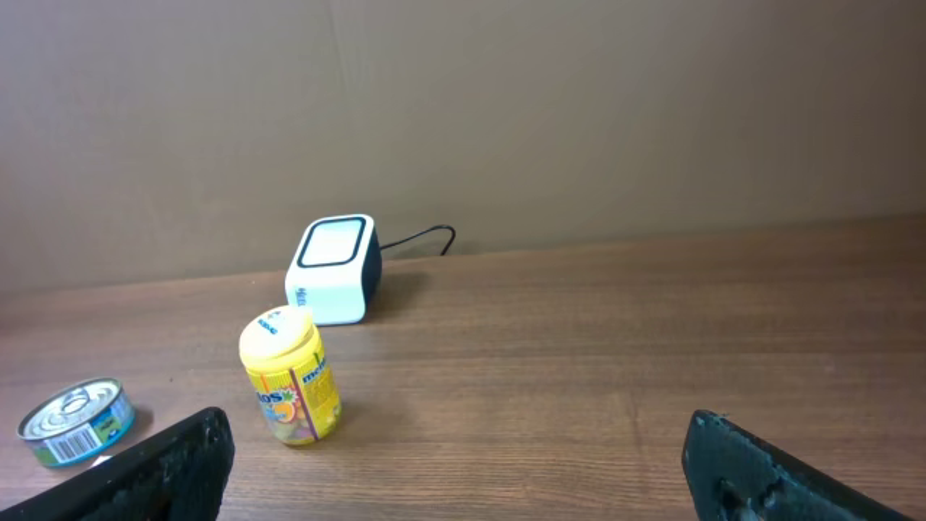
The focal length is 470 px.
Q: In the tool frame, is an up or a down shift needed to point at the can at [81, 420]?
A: Down.
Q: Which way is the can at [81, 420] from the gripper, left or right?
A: Left.
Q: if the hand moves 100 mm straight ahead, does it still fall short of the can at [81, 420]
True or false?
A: True
